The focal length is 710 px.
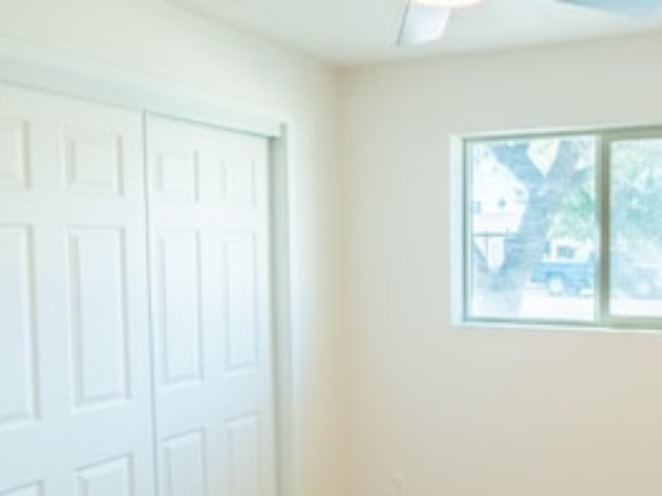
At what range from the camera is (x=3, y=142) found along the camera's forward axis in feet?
7.90

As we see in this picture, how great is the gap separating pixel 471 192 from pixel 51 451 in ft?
6.86

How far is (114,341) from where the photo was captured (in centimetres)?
269

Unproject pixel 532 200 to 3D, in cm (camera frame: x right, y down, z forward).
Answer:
(97, -23, 327)

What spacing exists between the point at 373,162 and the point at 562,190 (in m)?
0.97

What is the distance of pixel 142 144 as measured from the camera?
9.20ft

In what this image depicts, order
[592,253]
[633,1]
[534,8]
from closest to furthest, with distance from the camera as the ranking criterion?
[633,1] → [534,8] → [592,253]

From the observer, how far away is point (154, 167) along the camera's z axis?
2856mm

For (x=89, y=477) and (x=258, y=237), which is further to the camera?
(x=258, y=237)

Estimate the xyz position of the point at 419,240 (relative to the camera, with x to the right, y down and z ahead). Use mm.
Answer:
(453, -35, 3485)

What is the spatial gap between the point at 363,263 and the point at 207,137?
1.01 metres

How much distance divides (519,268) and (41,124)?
2.01 metres

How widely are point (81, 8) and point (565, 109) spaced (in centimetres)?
187

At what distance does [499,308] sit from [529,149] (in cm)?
78

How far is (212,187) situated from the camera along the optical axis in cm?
310

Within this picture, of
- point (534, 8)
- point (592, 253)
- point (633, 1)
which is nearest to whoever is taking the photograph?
point (633, 1)

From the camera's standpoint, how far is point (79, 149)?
2.60 meters

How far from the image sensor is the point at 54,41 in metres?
2.50

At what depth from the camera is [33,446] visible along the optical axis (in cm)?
245

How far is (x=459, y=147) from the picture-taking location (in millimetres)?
3447

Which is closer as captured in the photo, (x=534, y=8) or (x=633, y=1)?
(x=633, y=1)

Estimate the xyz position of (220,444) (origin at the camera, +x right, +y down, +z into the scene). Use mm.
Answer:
(-438, 835, 3105)
